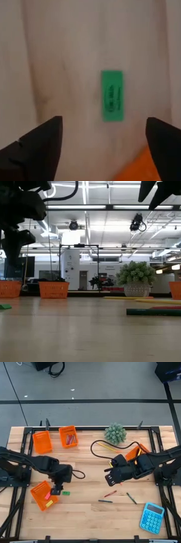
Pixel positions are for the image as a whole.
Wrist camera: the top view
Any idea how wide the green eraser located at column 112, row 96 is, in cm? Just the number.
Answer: 2.1
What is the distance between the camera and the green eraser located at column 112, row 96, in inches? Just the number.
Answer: 7.7
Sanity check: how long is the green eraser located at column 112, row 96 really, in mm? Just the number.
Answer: 51
